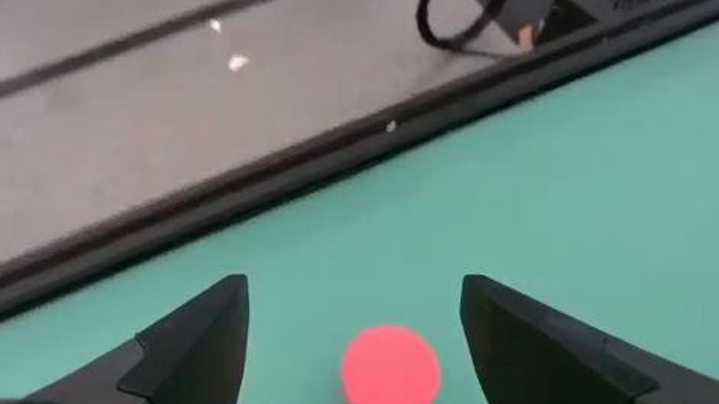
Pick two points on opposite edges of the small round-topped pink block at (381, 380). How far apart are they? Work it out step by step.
Actual size ≈ 3.1 cm
Edge pixels: (341, 380), (440, 380)
Size in pixels = 440 - 341 = 99 px
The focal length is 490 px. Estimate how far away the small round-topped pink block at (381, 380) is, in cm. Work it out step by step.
Distance from the camera = focal length × actual size / size in pixels = 490 × 3.1 / 99 = 15.3 cm
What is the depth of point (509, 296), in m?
0.09
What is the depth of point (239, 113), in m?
1.36
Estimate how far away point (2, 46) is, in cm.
151.6
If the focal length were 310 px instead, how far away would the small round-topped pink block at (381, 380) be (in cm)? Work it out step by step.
Distance from the camera = focal length × actual size / size in pixels = 310 × 3.1 / 99 = 9.7 cm
